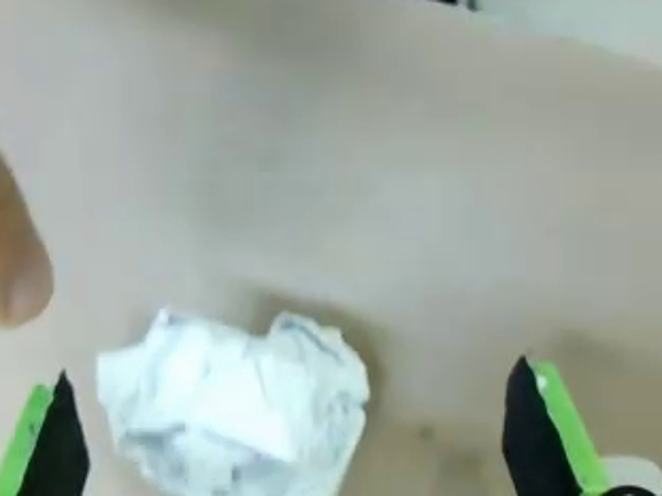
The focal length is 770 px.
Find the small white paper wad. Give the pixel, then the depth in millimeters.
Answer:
(235, 433), 140 millimeters

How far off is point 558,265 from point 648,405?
1.52 inches

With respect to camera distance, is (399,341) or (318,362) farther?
(399,341)

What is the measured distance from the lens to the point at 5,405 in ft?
0.661

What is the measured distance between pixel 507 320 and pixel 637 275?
0.031m

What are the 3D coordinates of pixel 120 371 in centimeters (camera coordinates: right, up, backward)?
(-4.0, -2.4, -14.7)

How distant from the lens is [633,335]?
16.5 centimetres

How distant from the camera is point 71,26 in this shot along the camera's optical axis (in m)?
0.193

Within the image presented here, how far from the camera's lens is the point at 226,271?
0.186 metres

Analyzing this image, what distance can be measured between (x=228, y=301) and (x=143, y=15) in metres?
0.075

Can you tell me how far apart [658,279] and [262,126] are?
0.322ft

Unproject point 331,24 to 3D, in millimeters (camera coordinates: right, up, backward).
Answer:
(1, 52, -178)

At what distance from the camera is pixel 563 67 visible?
16.7 cm

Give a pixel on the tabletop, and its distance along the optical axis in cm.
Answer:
(467, 194), 17.3 cm

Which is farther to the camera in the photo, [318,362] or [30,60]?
[30,60]

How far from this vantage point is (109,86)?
191 mm

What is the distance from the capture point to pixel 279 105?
18.1 cm

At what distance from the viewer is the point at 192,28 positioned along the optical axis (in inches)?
7.30

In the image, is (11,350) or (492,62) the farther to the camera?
(11,350)
